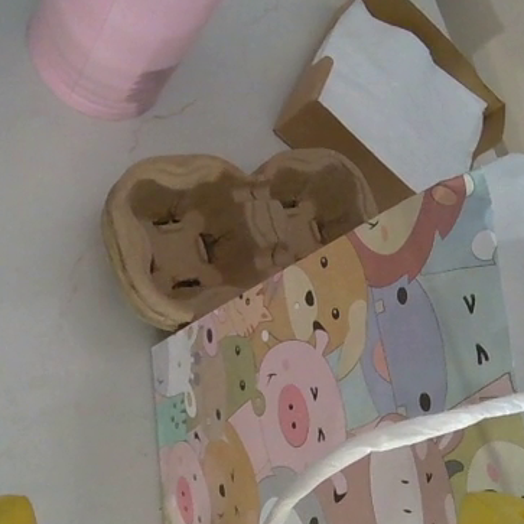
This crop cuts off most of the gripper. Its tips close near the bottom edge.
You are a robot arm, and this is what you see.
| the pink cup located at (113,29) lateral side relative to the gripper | left |
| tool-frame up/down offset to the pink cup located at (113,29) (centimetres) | up by 7.8 |
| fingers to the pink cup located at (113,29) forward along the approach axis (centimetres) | 31.0 |
